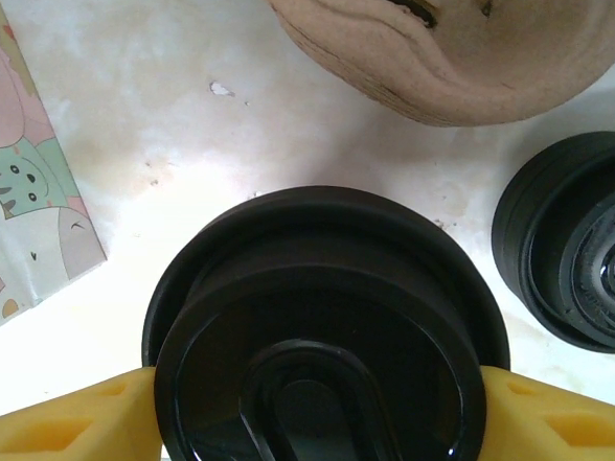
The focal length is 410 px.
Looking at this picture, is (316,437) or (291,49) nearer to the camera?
(316,437)

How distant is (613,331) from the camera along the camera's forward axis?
154 millimetres

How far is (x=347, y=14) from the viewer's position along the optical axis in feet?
0.342

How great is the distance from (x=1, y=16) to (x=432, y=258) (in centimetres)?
22.1

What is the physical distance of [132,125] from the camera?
0.198m

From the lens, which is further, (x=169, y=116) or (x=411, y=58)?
(x=169, y=116)

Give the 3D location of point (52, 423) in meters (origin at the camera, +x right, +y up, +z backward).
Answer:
(-0.044, -0.034, -0.071)

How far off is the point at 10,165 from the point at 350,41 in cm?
15.3

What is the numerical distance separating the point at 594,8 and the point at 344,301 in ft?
0.313

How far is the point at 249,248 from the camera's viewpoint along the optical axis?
89 mm

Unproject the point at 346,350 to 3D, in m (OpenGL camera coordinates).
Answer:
(0.008, -0.024, -0.081)

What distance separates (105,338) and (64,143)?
0.347ft

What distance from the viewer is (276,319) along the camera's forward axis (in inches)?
3.16

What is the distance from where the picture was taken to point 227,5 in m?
0.181

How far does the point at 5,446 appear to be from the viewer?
6.4 centimetres

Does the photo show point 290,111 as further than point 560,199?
Yes

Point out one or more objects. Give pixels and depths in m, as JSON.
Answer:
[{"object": "cup", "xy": [588, 257], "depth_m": 0.146}, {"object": "takeout coffee", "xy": [315, 346], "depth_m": 0.080}]

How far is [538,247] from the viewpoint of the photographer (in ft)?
0.517
